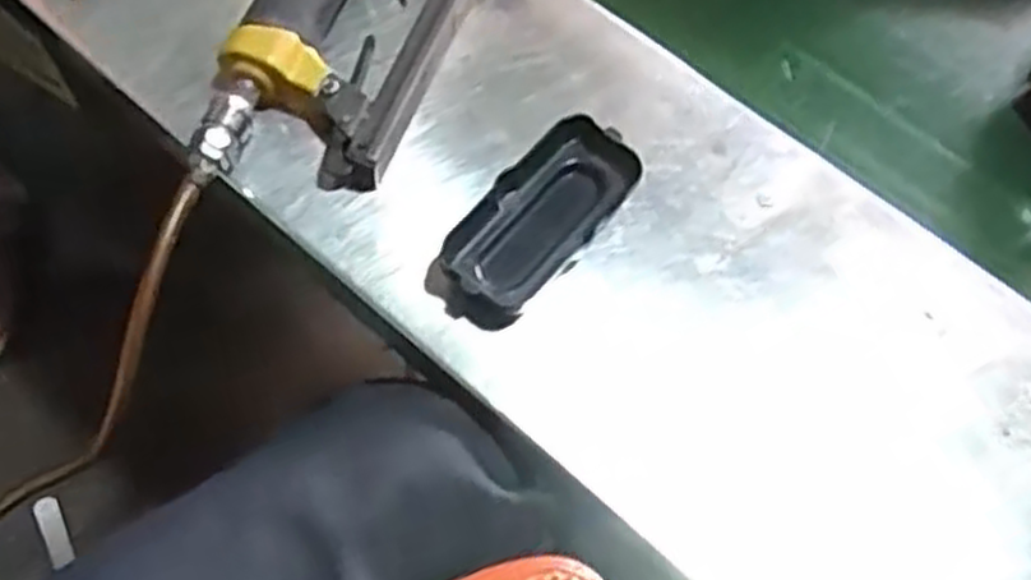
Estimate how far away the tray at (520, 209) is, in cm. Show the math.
Edge pixels: (616, 134), (447, 312)
Actual size ~ 12.2 cm
Size in the image = sqrt((616 - 447)**2 + (312 - 134)**2) = 245 px
Focal length ~ 970 px
Depth = focal length * actual size / size in the image = 970 * 12.2 / 245 = 48.3 cm
